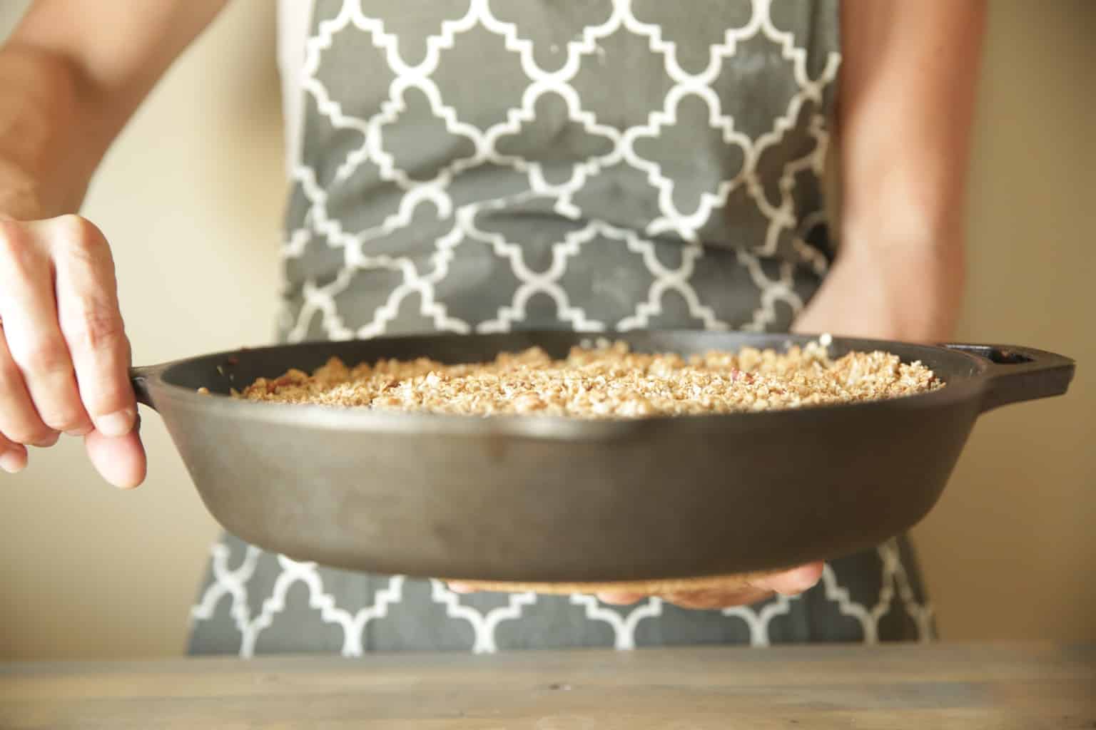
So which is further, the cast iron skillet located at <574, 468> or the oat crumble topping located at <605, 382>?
oat crumble topping
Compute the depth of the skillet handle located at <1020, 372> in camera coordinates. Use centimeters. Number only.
52.2
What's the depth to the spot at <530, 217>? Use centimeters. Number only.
79.6
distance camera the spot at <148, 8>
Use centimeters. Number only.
77.4
